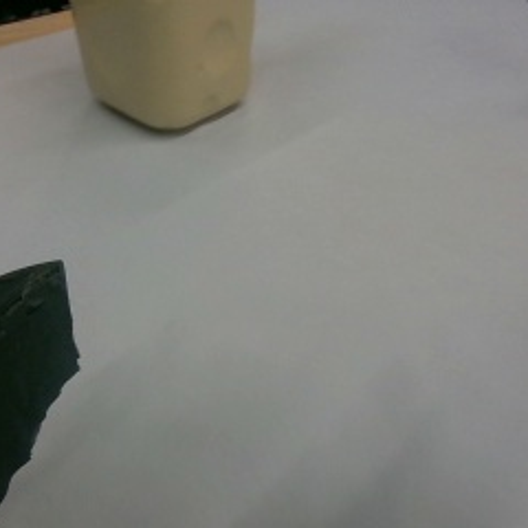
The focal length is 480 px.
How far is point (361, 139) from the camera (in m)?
0.295
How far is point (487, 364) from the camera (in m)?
0.184
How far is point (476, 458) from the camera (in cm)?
15.8
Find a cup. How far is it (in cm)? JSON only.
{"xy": [166, 56], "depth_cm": 24.4}
